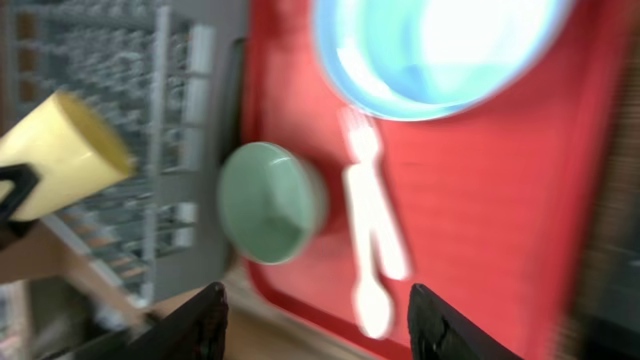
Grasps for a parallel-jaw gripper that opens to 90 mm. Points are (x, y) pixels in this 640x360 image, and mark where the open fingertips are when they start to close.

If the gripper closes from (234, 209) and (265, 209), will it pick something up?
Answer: Yes

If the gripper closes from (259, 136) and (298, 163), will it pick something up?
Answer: No

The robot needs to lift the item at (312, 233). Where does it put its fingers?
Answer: [[276, 177], [280, 120]]

